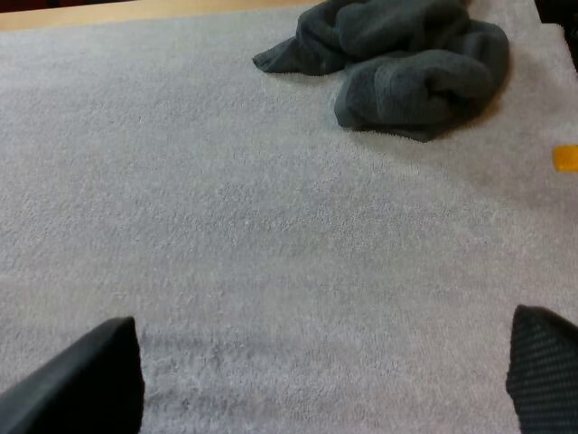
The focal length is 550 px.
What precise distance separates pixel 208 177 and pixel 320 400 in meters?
0.233

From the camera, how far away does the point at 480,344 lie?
1.132 feet

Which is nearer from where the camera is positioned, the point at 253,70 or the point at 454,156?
the point at 454,156

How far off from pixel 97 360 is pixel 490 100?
470 millimetres

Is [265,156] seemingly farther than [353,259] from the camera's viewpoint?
Yes

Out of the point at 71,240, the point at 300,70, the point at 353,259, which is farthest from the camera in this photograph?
the point at 300,70

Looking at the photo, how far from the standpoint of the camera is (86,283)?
435mm

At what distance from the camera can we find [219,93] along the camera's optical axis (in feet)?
1.887

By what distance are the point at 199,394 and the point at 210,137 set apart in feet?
0.850

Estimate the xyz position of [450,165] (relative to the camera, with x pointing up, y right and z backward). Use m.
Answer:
(0.049, 0.126, -0.451)

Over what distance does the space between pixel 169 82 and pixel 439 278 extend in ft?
1.241

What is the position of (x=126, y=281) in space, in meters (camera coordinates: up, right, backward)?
(-0.044, -0.131, -0.429)

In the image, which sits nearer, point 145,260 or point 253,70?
point 145,260

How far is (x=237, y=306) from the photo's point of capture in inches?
15.57

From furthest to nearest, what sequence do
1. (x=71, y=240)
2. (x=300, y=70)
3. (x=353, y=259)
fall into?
(x=300, y=70)
(x=71, y=240)
(x=353, y=259)

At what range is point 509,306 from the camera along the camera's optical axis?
359 mm

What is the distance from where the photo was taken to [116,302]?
41.8 cm

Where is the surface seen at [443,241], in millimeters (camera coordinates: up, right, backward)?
(-12, 108, -402)

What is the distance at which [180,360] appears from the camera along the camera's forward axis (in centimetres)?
37.5

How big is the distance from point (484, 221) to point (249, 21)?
0.403 m

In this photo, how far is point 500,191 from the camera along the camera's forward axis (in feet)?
1.394

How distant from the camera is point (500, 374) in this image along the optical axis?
0.330m

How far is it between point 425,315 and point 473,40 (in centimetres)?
26.8
